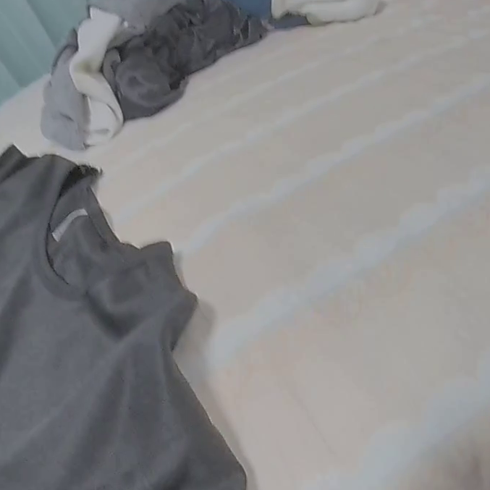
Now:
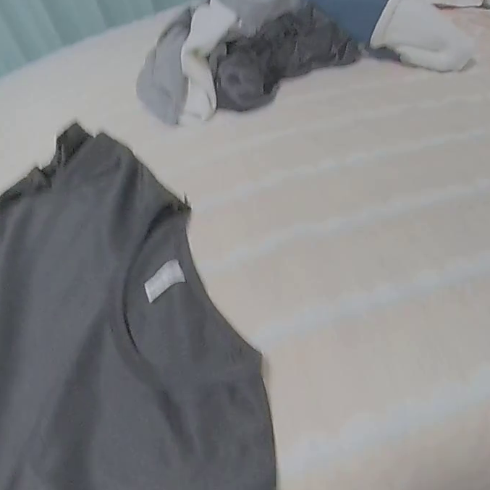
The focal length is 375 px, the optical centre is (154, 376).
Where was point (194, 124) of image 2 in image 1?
[102, 140]
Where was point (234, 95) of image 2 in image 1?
[137, 97]
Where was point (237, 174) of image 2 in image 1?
[155, 172]
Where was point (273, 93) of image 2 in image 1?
[182, 88]
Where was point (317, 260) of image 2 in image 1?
[270, 234]
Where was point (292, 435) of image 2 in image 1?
[295, 480]
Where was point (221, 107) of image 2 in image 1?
[128, 117]
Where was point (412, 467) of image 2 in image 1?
[477, 476]
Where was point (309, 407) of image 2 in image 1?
[309, 432]
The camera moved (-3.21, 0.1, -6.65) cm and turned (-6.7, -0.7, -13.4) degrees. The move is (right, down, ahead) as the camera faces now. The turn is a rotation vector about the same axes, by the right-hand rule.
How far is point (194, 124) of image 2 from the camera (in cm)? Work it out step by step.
In image 1: (102, 140)
Lens distortion: too large to triangulate
Depth by eye ≈ 39.8 cm
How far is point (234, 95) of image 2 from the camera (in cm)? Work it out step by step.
In image 1: (137, 97)
Lens distortion: too large to triangulate
Depth by eye ≈ 37.0 cm
